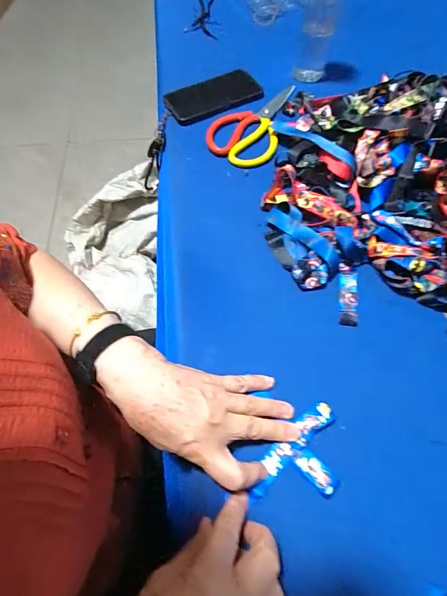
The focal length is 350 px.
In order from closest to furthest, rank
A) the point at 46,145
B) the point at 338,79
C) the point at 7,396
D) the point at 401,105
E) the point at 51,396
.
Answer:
the point at 7,396, the point at 51,396, the point at 401,105, the point at 338,79, the point at 46,145

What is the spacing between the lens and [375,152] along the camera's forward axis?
19.32 inches

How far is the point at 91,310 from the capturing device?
14.55 inches

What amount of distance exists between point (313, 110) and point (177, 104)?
233 mm

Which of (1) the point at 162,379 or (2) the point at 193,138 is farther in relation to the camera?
(2) the point at 193,138

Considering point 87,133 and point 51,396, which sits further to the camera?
point 87,133

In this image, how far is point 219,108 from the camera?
0.571 meters

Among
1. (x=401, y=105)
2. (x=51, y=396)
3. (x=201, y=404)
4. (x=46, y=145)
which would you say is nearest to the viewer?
(x=51, y=396)

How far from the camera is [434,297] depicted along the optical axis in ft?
1.467

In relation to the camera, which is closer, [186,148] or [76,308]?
[76,308]

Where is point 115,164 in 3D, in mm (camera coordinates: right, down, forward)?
(-511, -629, 1577)

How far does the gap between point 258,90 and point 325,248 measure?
0.344 m

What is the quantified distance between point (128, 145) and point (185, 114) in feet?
3.675

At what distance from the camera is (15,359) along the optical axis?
25.5 cm

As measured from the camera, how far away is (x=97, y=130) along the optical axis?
1.654 metres

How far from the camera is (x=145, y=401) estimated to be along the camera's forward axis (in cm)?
32.5

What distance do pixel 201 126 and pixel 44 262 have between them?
330mm

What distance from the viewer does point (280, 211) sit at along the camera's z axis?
0.481 m

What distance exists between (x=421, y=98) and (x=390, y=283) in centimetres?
26.1

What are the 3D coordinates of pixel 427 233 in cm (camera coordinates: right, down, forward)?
(27.0, -8.8, 48.5)

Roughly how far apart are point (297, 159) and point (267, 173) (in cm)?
4.7

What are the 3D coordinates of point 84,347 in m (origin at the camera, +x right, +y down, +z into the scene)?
(-0.141, 0.049, 0.352)

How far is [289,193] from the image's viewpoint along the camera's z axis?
50.3 cm
